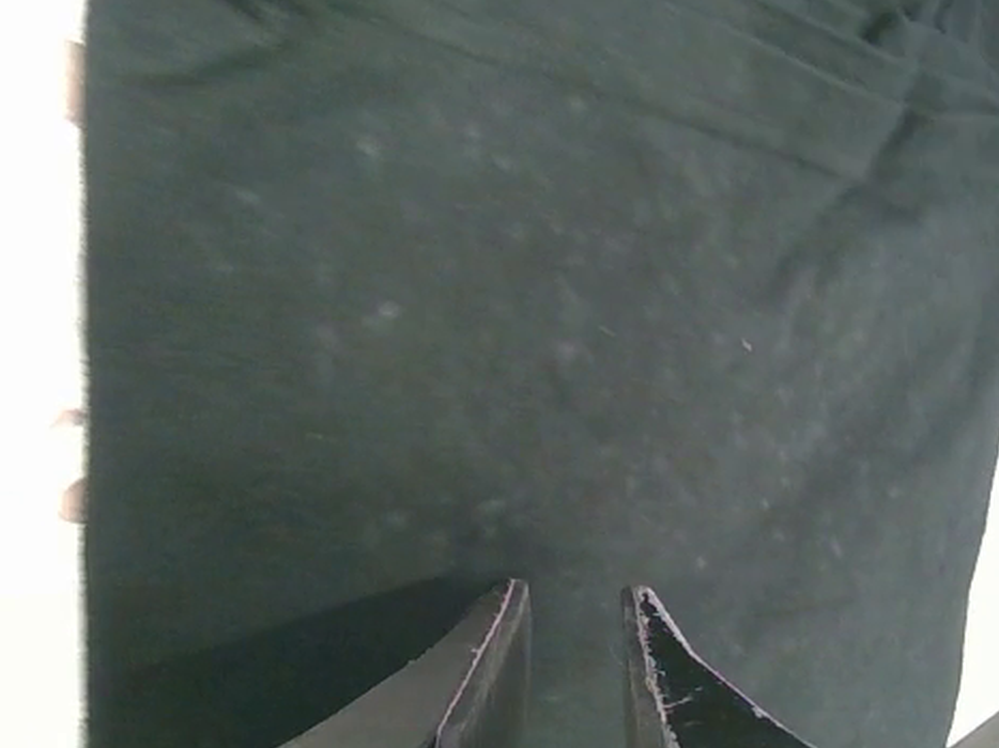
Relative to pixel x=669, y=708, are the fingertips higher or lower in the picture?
higher
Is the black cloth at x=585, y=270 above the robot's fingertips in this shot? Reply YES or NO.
YES
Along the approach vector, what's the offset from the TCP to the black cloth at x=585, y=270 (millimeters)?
53
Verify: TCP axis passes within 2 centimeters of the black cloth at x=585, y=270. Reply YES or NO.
NO
